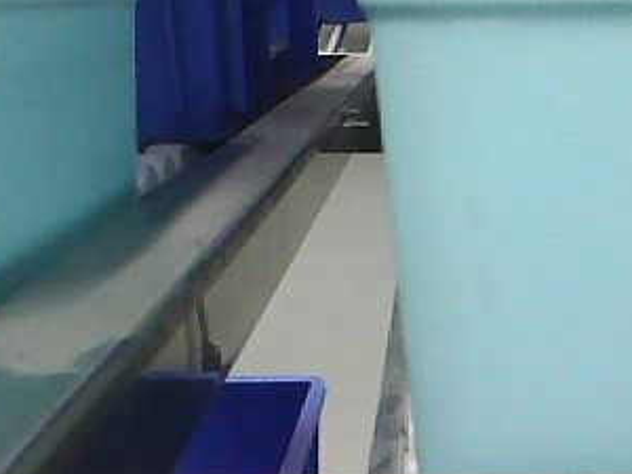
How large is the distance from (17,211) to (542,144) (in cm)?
20.4

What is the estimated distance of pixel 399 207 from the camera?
21.3 cm

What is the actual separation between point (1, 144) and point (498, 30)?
194 millimetres

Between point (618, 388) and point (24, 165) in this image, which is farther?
point (24, 165)

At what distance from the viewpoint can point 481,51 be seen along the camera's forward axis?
193 millimetres

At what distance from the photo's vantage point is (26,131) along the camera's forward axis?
0.354 m

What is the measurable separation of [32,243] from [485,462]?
0.194 meters

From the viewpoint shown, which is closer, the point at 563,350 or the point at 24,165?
the point at 563,350

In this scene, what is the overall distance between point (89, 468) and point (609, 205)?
0.431ft

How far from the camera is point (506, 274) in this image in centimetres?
20.7

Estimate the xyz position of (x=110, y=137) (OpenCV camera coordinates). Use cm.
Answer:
(-8.2, -4.0, 43.8)

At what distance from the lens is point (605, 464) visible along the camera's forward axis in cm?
21.3

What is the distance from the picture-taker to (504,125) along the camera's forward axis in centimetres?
19.6

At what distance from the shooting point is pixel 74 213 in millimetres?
397

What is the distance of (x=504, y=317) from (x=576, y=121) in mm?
43

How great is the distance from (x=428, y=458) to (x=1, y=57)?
187mm

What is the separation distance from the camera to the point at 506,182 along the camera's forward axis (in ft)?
0.656

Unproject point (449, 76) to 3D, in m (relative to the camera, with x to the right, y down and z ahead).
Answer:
(0.025, -0.030, 0.196)

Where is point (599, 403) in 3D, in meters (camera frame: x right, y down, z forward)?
(0.059, 0.035, 0.212)

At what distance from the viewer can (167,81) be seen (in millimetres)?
614
